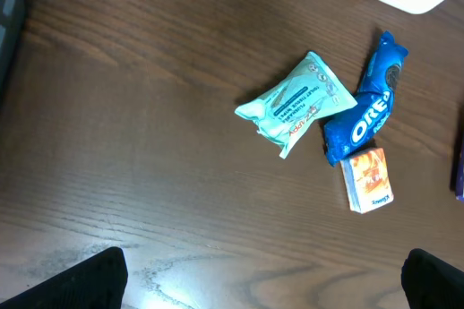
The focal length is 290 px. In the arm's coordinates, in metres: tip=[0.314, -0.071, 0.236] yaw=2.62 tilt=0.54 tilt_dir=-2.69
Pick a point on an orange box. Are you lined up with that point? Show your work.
Orange box: at (365, 169)
Spot straight below the gripper: (191, 188)
Gap right in the picture ~ 0.207 m
Gap up in the picture ~ 0.022 m
Picture right, in the arm's axes = (cos(yaw), sin(yaw)) = (cos(2.62), sin(2.62)) = (-0.867, 0.498)
Picture up, in the arm's axes = (-sin(yaw), cos(yaw)) = (-0.498, -0.867)
Move = gap right * picture right + gap up * picture up = 0.207 * (-0.867, 0.498) + 0.022 * (-0.498, -0.867) = (-0.190, 0.084) m
New position = tip + move = (0.314, -0.071) + (-0.190, 0.084) = (0.124, 0.013) m
Length of the move = sqrt((-0.190)**2 + 0.084**2) = 0.208 m
Lined up (within 0.02 m)? 0.208 >= 0.02, so no
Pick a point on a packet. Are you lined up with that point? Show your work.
Packet: at (311, 95)
Spot straight below the gripper: (191, 188)
Gap right in the picture ~ 0.123 m
Gap up in the picture ~ 0.104 m
Picture right, in the arm's axes = (cos(yaw), sin(yaw)) = (cos(2.62), sin(2.62)) = (-0.867, 0.498)
Picture up, in the arm's axes = (-sin(yaw), cos(yaw)) = (-0.498, -0.867)
Move = gap right * picture right + gap up * picture up = 0.123 * (-0.867, 0.498) + 0.104 * (-0.498, -0.867) = (-0.158, -0.029) m
New position = tip + move = (0.314, -0.071) + (-0.158, -0.029) = (0.156, -0.100) m
Length of the move = sqrt((-0.158)**2 + (-0.029)**2) = 0.161 m
Lined up (within 0.02 m)? 0.161 >= 0.02, so no
